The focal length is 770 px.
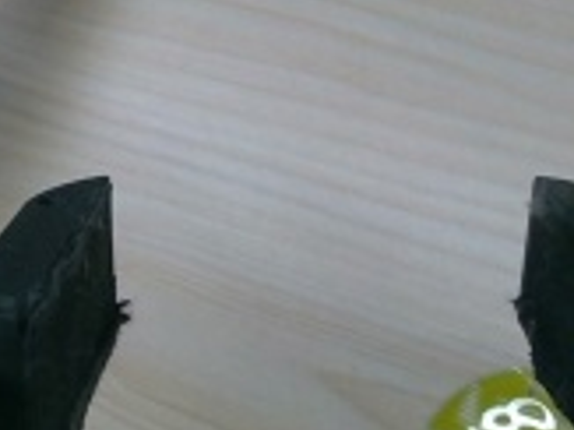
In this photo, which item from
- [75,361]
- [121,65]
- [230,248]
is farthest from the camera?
[121,65]

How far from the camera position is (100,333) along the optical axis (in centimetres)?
8.8

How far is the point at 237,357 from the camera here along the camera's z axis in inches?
7.70

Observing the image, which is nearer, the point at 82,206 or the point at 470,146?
the point at 82,206

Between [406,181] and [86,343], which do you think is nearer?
[86,343]

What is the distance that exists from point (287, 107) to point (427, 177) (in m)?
0.046

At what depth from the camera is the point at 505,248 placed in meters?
0.206

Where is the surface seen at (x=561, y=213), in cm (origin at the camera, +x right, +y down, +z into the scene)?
(3.1, 0.0, 8.9)

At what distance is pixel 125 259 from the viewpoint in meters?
0.208

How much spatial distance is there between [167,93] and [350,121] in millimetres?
56

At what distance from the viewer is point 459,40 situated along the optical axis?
23.5 centimetres

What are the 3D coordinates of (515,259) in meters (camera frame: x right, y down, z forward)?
(0.060, 0.011, 0.205)

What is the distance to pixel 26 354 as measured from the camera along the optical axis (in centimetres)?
6.7

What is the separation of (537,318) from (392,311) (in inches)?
4.14

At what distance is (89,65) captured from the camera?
0.235 meters

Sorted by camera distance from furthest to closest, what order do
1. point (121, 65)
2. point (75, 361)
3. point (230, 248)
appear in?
point (121, 65) > point (230, 248) > point (75, 361)

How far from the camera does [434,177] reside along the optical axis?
215 mm

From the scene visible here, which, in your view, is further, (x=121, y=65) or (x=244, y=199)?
(x=121, y=65)

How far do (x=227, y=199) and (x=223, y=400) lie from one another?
0.055 meters

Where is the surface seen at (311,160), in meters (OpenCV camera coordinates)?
(0.007, -0.016, 0.219)

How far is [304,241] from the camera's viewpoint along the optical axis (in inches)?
8.20

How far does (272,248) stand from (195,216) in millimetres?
24

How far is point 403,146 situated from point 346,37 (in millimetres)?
42
